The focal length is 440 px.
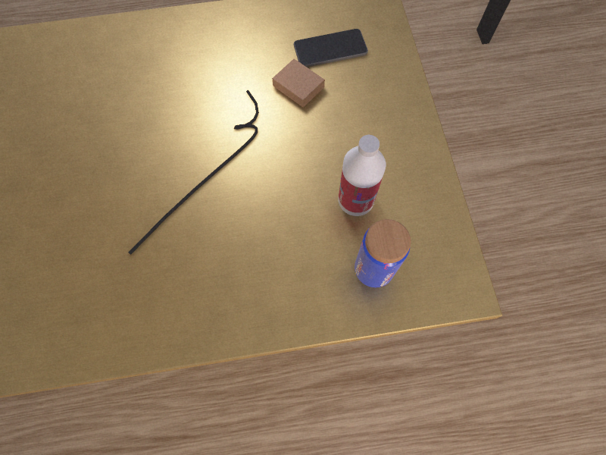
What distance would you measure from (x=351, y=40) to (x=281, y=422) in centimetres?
120.8

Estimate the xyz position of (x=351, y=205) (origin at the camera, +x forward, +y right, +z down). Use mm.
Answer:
(765, 84, -38)

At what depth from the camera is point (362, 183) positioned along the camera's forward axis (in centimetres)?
67.9

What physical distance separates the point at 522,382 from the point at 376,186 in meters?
1.204

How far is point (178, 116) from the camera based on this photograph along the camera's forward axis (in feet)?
2.903

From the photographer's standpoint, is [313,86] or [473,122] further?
[473,122]

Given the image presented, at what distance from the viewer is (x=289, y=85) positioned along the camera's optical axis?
879 millimetres

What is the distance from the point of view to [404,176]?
82.8 cm

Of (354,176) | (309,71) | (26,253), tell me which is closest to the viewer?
(354,176)

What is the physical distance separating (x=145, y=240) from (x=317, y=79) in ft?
1.508

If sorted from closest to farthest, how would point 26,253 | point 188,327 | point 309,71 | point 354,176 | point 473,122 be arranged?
1. point 354,176
2. point 188,327
3. point 26,253
4. point 309,71
5. point 473,122

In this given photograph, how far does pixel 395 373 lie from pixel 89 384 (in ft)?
3.533

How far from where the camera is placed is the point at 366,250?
2.082ft

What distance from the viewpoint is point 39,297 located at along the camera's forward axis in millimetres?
751

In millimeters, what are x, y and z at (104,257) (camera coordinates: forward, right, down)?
(776, -351, 53)

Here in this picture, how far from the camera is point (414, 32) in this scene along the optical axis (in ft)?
6.932

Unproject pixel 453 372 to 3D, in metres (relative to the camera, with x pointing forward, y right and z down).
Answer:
(1.538, 0.528, 0.510)

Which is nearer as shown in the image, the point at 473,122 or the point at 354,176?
the point at 354,176

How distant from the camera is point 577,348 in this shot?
1563 mm

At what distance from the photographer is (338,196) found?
2.601 feet

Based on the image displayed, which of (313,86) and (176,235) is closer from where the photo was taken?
(176,235)

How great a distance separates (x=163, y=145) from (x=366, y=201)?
0.415m

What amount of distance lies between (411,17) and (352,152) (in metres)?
1.795
